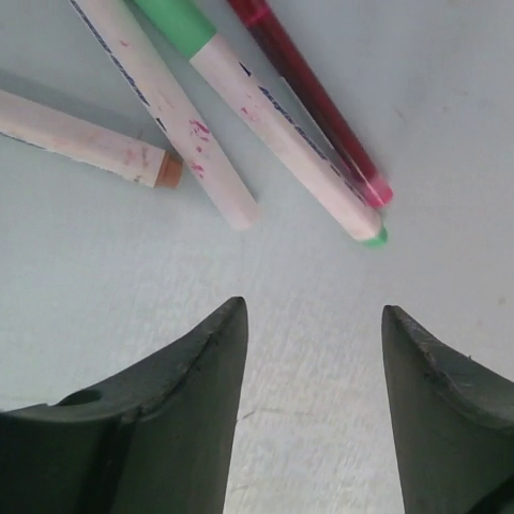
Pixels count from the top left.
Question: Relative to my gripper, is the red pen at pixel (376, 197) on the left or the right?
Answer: right

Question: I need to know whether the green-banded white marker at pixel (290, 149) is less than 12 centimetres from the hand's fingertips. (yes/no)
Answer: yes

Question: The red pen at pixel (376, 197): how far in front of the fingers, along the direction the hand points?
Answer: 4.5 centimetres

